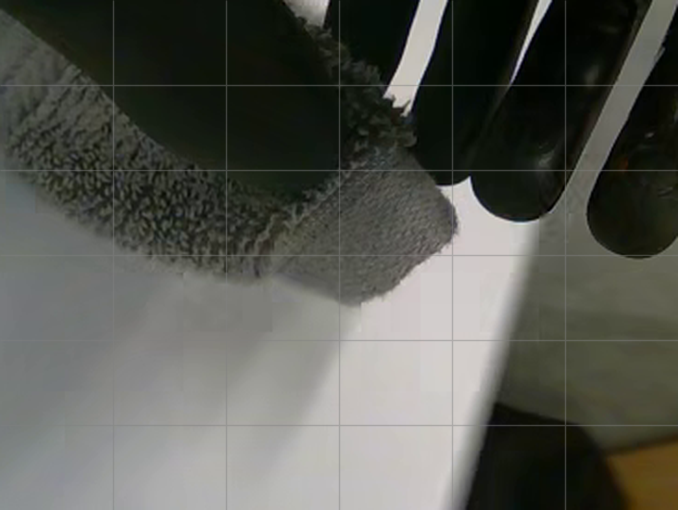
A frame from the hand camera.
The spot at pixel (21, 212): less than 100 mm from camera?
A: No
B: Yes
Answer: A
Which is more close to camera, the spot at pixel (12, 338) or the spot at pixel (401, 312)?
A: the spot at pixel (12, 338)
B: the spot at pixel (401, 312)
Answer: A
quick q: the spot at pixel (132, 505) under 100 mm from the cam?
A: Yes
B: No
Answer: B
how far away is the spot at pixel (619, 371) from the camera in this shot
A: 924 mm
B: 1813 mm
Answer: A
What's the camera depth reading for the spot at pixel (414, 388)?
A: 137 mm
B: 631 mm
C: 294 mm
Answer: C
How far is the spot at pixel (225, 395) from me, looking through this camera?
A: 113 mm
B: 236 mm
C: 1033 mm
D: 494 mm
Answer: B
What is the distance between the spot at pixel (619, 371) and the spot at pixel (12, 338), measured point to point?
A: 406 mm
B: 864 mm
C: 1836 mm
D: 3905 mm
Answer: B
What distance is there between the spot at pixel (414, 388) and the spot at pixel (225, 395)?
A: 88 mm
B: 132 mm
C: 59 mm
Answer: A
